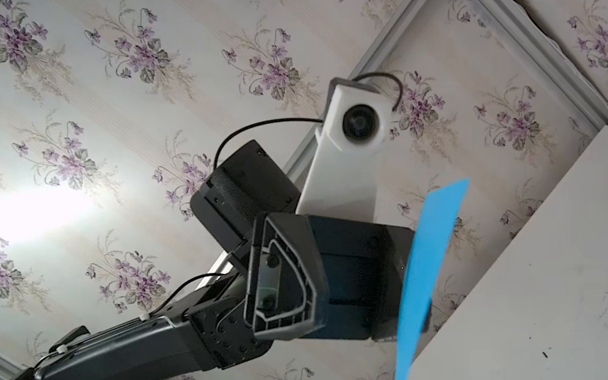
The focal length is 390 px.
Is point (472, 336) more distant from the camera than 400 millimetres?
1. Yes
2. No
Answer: 1
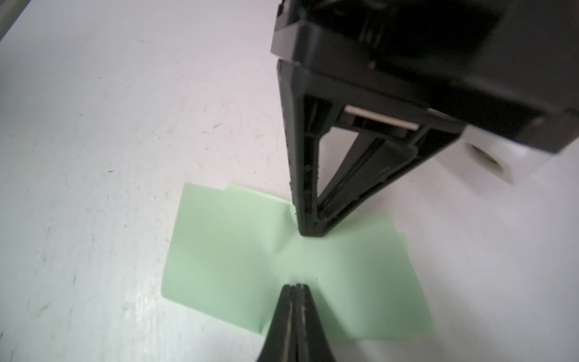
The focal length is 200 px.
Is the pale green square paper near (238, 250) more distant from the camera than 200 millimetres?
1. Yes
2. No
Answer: 2
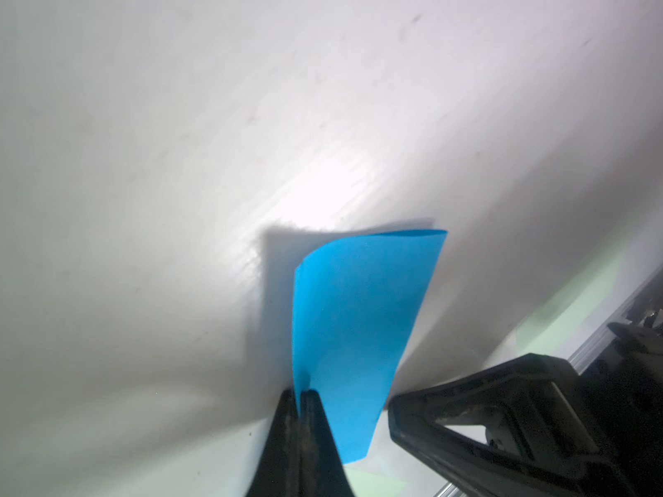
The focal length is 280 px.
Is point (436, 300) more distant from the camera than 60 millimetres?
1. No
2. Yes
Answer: 2
